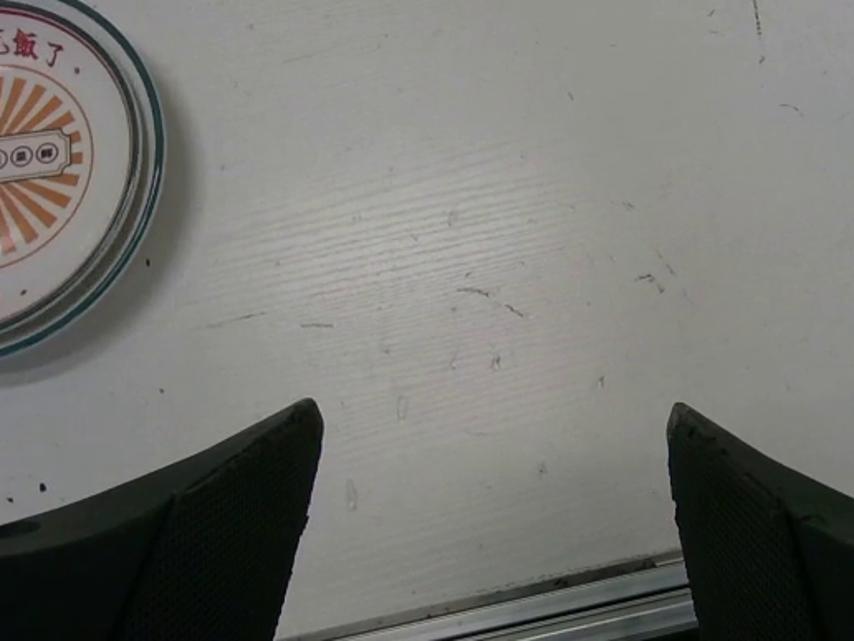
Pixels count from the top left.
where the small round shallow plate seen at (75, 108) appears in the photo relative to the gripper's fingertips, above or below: above
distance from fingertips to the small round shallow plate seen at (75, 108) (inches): 12.3
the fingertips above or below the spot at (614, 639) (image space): above
